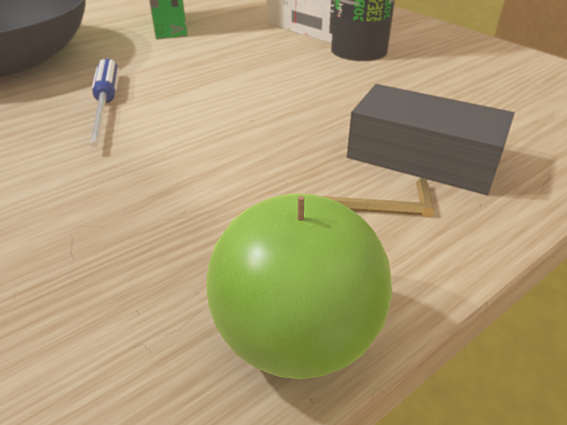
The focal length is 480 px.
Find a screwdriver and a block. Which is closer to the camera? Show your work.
Screwdriver: at (103, 93), depth ≈ 40.8 cm
Block: at (429, 136), depth ≈ 31.3 cm
Compare the depths: 31.3 < 40.8
Answer: block
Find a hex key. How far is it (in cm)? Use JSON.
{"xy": [392, 205], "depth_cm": 30.0}
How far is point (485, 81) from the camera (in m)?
0.46
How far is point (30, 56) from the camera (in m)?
0.43
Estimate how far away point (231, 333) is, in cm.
18.5
